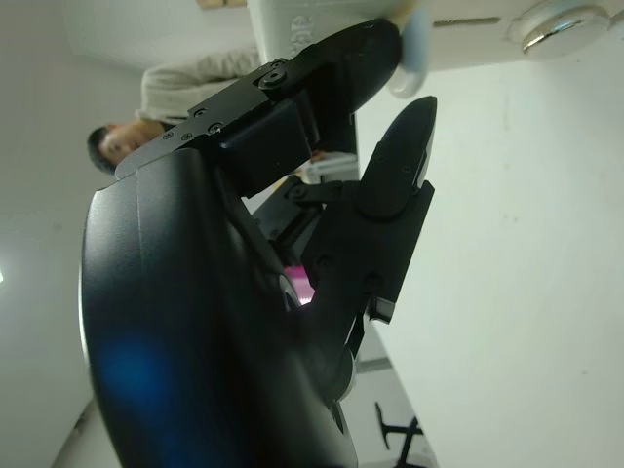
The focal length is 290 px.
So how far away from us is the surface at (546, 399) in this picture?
About 22.0 cm.

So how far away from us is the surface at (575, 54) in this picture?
About 14.2 cm.

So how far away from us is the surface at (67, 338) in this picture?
About 250.4 cm.

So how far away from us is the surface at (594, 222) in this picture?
About 15.3 cm.

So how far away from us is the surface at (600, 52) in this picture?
About 13.0 cm.

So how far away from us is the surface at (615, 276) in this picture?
About 14.6 cm.

